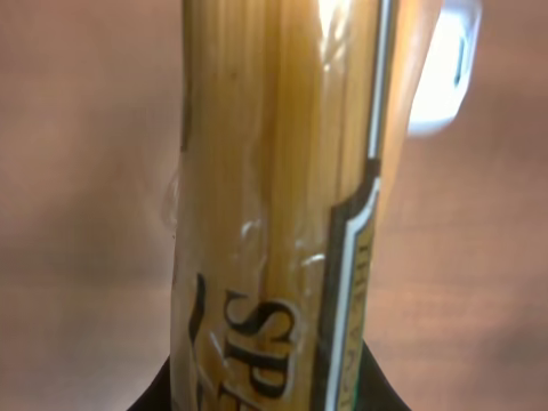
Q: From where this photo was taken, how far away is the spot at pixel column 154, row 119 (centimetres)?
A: 44.4 cm.
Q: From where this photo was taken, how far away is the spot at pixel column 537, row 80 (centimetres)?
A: 59.5 cm.
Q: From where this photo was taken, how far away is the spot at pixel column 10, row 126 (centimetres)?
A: 40.4 cm.
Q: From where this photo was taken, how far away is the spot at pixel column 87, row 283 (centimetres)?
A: 40.4 cm.
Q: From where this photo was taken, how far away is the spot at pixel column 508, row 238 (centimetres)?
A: 54.7 cm.
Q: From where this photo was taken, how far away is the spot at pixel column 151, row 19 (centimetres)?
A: 45.7 cm.
